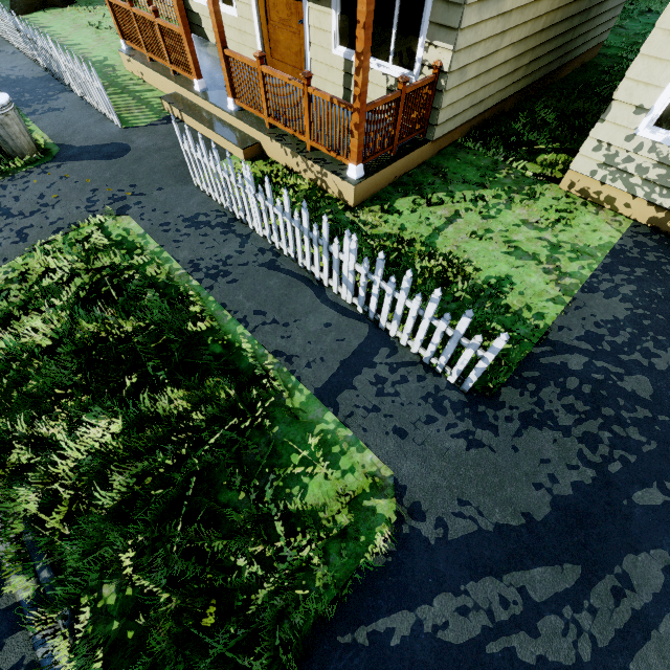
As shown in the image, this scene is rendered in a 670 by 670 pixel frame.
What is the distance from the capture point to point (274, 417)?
359 cm

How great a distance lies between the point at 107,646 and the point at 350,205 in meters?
5.71

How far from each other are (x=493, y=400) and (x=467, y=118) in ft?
18.2

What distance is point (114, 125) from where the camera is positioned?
710cm

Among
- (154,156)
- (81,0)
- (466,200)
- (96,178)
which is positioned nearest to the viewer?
(466,200)

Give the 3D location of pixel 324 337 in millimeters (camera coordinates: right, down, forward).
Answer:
(-136, 32, 4137)

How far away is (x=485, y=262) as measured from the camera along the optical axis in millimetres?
4785

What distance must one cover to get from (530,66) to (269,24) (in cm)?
550

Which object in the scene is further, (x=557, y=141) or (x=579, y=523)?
(x=557, y=141)

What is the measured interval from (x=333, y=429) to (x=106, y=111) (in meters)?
8.34

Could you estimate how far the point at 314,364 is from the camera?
12.9ft

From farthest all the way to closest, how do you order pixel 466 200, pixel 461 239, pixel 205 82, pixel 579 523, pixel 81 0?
pixel 81 0 → pixel 205 82 → pixel 466 200 → pixel 461 239 → pixel 579 523

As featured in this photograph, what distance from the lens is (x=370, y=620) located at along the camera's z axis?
2672mm

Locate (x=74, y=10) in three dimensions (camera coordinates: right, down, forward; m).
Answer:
(-8.76, -10.91, 11.28)

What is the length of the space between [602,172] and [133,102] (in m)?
9.52

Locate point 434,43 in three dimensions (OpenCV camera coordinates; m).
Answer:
(1.49, -4.34, 4.99)

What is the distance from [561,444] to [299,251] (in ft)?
12.4

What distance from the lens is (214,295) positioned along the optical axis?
14.8 feet

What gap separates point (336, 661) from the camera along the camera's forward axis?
2545 millimetres

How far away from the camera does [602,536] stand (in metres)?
2.98

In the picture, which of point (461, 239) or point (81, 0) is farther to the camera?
point (81, 0)

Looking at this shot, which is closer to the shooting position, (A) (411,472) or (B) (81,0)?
(A) (411,472)

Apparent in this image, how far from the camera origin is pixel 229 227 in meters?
5.28
